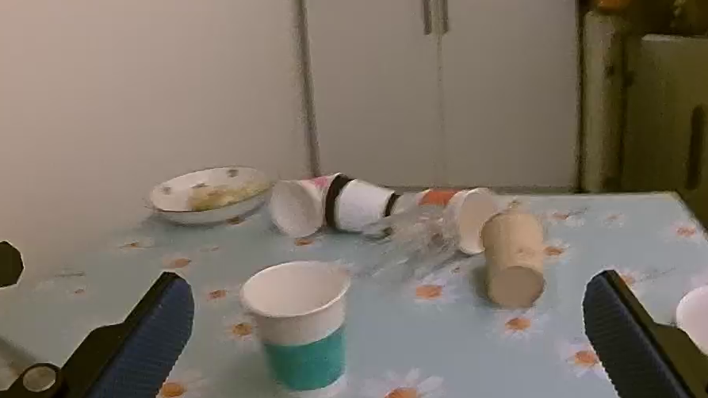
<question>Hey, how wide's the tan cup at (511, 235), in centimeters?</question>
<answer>Maybe 5.3 cm.</answer>
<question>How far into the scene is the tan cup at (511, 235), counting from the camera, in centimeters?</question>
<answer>The camera is 45.1 cm from the tan cup at (511, 235).</answer>
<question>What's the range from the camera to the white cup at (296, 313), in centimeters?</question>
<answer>I'd estimate 32.5 cm.</answer>
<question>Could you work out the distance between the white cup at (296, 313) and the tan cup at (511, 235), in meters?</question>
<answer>Straight line: 0.226 m.</answer>
